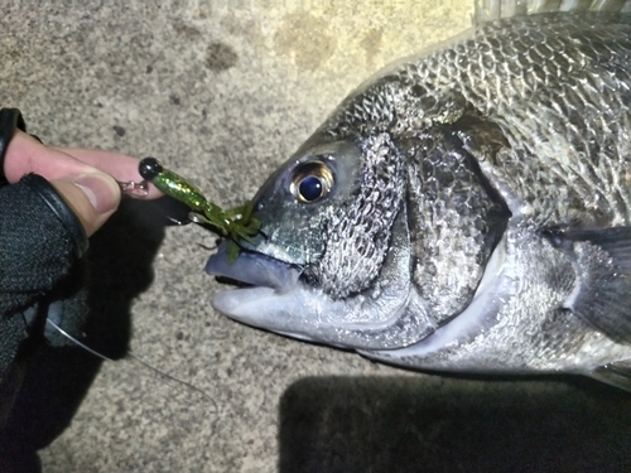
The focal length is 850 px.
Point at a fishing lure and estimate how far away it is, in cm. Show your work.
Location: (201, 204)
Opposite edges: (139, 165), (253, 236)
Size in pixels = √((253 - 139)² + (236 - 165)²) = 134 px
True size ≈ 5.0 cm
Distance from the camera = focal length · true size / size in pixels = 850 · 5.0 / 134 = 31.7 cm
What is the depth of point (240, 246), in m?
0.314
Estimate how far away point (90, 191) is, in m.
0.296
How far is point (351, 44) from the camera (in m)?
0.382
